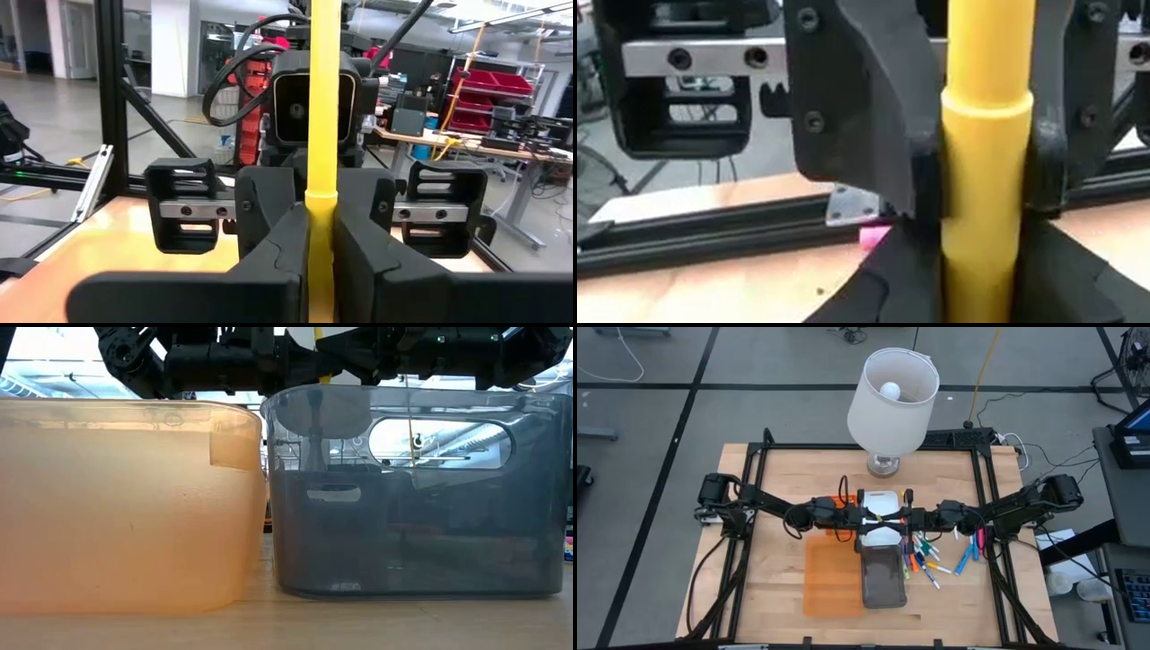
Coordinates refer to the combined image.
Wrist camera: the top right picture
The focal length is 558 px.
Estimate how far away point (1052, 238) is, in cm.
8.4
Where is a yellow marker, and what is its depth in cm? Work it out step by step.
Location: (980, 98)
Edge pixels: (940, 111), (1032, 114)
Size in the image = √((1032 − 940)² + (114 − 111)²) = 92 px
Real size ≈ 1.2 cm
Depth = focal length × real size ÷ size in the image = 558 × 1.2 ÷ 92 = 7.3 cm
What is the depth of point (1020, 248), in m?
0.082
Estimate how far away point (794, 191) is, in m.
0.611
